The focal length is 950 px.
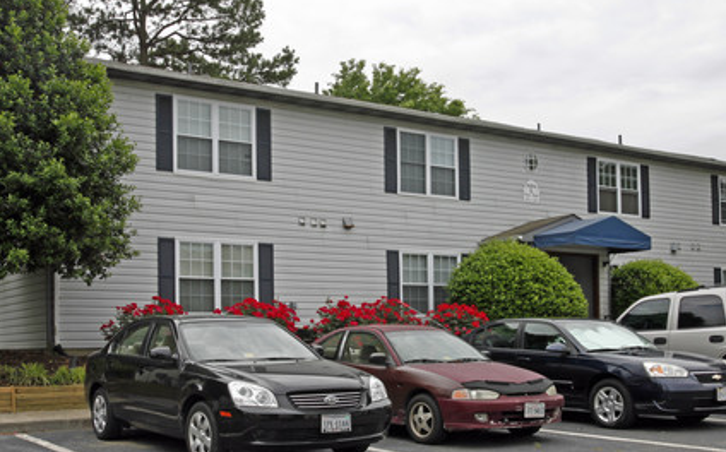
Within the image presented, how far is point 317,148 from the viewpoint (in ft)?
65.9

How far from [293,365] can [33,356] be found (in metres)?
8.05

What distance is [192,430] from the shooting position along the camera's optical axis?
353 inches

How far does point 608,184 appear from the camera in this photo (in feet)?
83.6

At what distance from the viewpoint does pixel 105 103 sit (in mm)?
14942

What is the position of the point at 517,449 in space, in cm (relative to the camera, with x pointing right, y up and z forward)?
(164, -236, 1010)

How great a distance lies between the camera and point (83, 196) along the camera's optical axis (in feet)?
45.8

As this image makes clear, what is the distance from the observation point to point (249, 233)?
61.9 ft

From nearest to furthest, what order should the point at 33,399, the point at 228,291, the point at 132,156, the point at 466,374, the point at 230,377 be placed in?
the point at 230,377 → the point at 466,374 → the point at 33,399 → the point at 132,156 → the point at 228,291

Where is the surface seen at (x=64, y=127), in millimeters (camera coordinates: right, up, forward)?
(-4364, 1438, 13860)

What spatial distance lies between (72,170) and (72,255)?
130 cm

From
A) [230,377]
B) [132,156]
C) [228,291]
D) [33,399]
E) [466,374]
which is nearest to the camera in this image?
[230,377]

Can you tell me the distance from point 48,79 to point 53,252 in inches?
108

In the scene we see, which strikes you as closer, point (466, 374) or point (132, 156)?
point (466, 374)

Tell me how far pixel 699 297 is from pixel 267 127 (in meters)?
9.21

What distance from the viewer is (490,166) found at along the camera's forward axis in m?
23.0

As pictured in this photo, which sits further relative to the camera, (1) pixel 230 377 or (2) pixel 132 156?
(2) pixel 132 156

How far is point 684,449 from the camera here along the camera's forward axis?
10012 mm

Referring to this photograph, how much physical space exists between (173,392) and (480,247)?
1291cm

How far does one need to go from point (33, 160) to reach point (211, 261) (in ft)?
17.7

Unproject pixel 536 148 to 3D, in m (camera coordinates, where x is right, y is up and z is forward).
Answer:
(4.37, 1.96, 24.03)

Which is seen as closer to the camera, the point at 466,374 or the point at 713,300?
the point at 466,374

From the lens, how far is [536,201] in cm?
2385
